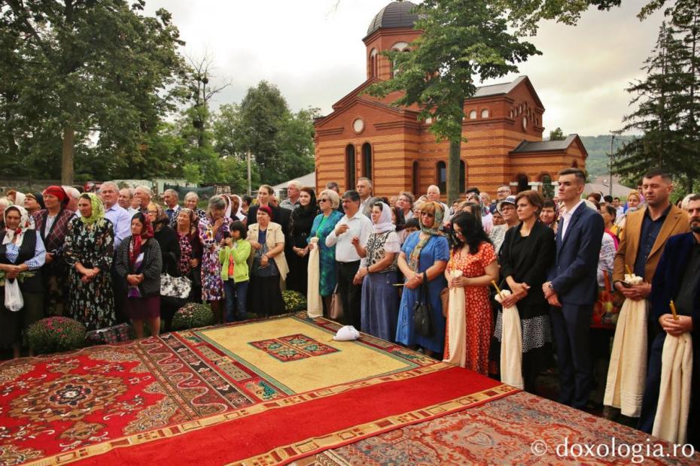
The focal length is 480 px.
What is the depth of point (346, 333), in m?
6.074
